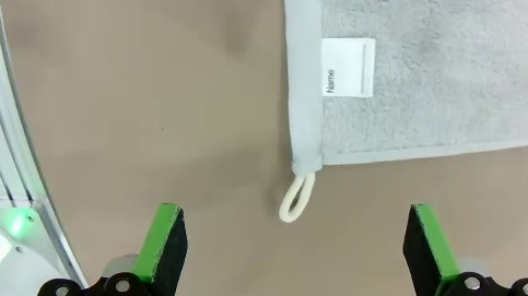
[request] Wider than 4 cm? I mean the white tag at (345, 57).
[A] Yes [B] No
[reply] [B]
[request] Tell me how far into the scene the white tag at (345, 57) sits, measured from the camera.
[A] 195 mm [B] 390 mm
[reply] [A]
